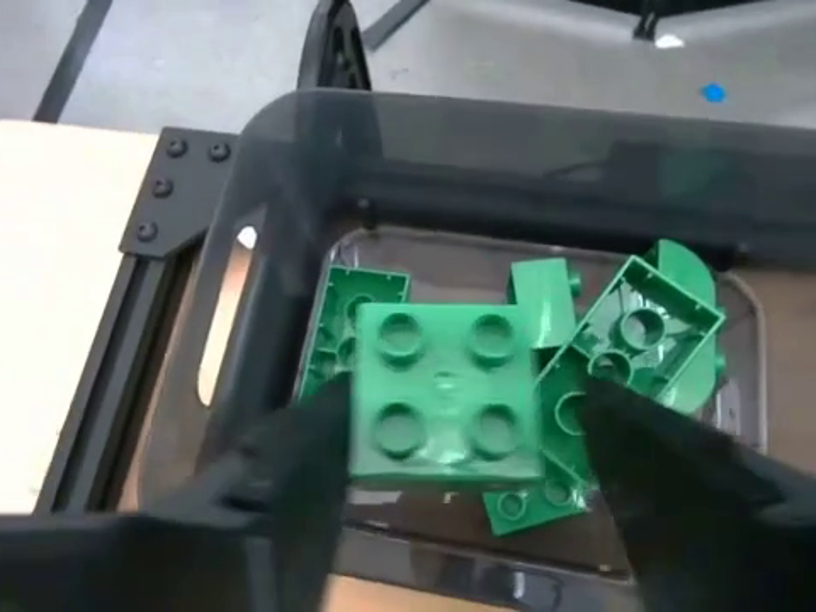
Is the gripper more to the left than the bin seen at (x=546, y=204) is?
yep

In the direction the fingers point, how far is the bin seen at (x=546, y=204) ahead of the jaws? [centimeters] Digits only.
11

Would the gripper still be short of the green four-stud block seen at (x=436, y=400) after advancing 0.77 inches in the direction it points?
nope

